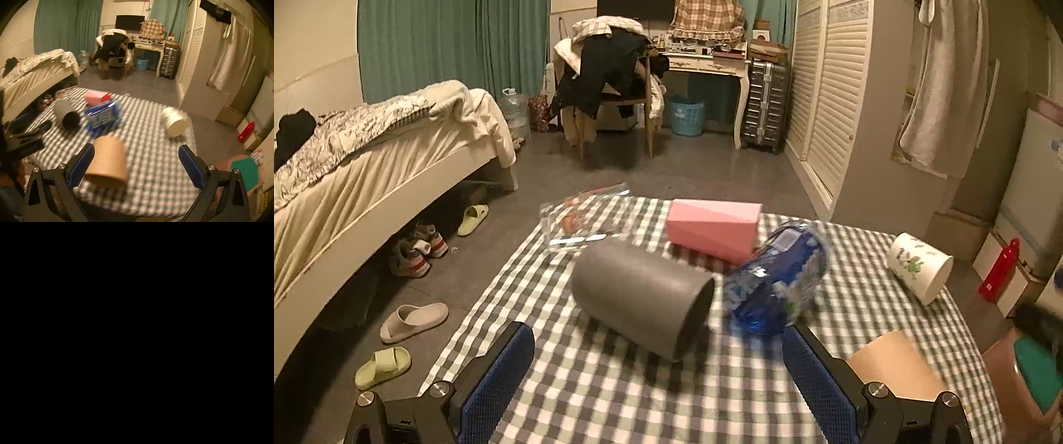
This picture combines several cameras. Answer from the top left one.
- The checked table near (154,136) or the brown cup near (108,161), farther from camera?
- I'd go with the checked table.
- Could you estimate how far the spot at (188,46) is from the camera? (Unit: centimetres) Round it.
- The camera is 139 centimetres from the spot at (188,46).
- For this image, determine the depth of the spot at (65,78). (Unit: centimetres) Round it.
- About 153 centimetres.
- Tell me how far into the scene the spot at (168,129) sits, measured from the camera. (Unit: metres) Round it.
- It's about 0.30 metres away.
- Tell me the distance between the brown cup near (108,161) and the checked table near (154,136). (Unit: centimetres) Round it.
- That's roughly 19 centimetres.
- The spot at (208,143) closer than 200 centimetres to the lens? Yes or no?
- yes
